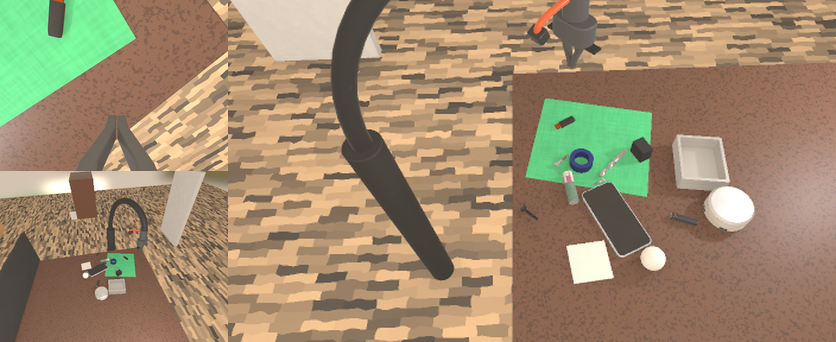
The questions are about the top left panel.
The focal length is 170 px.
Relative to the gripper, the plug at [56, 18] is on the left.
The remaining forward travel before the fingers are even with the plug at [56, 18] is 65 millimetres.
